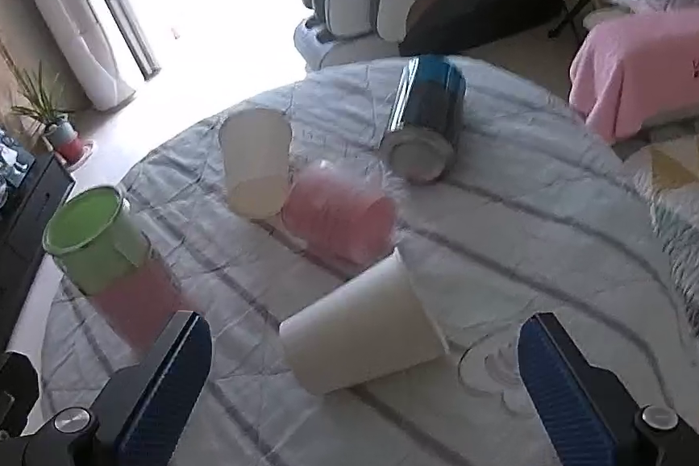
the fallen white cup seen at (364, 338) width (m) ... 0.059
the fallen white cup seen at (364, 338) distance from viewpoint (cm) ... 26.9
